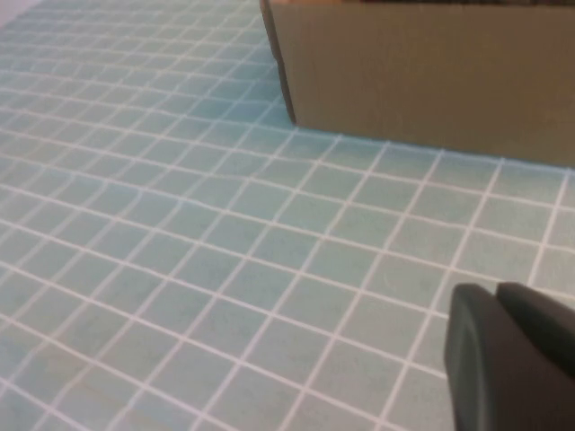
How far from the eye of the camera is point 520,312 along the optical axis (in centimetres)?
8.8

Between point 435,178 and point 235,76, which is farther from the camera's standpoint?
point 235,76

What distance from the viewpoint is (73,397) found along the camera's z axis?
14.11 inches

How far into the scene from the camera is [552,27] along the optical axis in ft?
1.124

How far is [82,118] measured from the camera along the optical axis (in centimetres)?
66.0

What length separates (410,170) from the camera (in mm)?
459

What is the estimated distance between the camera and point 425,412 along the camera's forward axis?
303 millimetres

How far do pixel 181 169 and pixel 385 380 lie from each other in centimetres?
30.3

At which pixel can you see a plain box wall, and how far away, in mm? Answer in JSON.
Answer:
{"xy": [432, 73], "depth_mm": 408}

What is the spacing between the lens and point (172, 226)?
47.0cm

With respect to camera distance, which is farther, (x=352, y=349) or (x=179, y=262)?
(x=179, y=262)

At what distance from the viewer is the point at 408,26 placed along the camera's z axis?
38.9cm

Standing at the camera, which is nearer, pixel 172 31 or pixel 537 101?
pixel 537 101

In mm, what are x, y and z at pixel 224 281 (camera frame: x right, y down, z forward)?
(-46, 41, 409)

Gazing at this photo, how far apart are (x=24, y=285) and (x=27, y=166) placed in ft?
0.646

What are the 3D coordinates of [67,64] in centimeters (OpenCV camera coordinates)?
(-31.6, -23.7, 79.9)

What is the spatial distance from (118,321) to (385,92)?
27.4 centimetres

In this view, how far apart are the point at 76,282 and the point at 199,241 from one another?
103 millimetres
